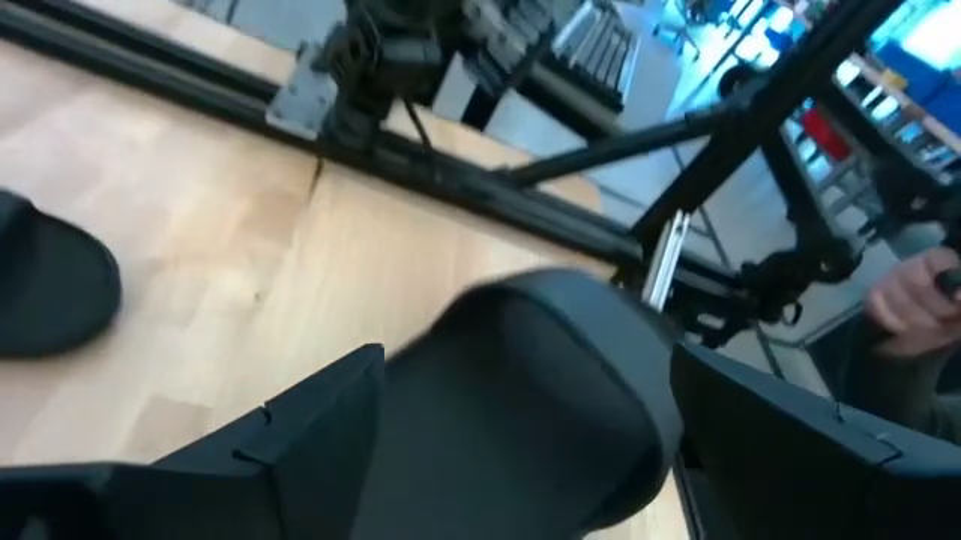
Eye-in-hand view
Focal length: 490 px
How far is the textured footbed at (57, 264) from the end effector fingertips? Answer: 12.8 inches
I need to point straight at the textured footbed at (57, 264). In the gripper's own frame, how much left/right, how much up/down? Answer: left: 10.6 inches; down: 1.5 inches
